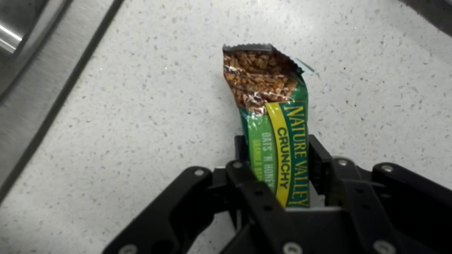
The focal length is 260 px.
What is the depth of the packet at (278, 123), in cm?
15.0
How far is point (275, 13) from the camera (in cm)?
18.5
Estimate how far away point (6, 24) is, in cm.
18.8
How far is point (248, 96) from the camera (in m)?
0.150
